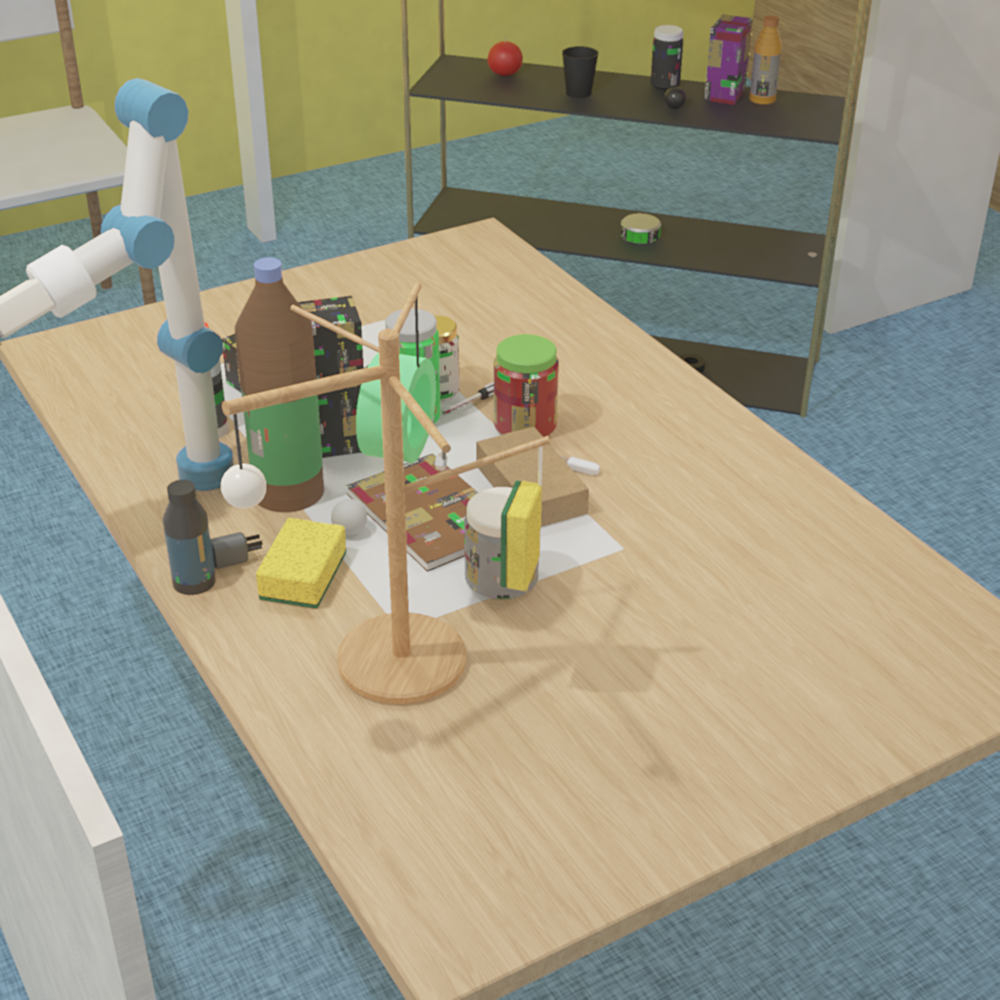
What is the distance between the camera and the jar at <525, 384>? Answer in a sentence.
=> It's roughly 6.3 feet from the lens.
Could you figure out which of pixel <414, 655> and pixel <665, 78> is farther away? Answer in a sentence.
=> Pixel <665, 78>, it's more distant.
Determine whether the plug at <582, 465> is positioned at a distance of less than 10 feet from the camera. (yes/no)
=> Yes
